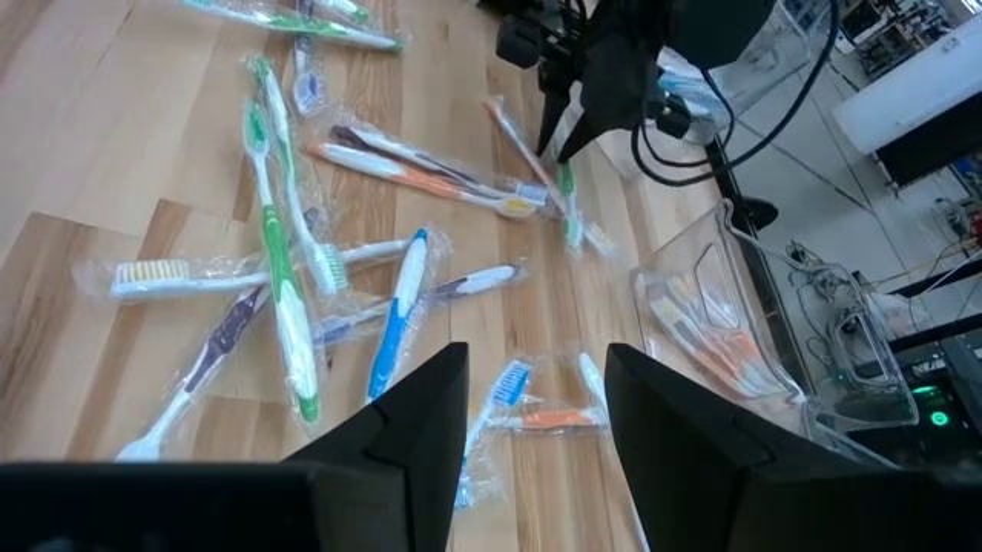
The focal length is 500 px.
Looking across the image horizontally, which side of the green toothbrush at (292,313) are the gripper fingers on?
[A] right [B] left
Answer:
[A]
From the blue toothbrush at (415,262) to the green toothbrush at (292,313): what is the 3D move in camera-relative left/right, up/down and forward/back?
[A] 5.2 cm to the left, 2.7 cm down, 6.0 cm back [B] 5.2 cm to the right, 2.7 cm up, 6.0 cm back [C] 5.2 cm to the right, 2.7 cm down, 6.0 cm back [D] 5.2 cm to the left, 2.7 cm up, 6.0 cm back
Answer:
[A]
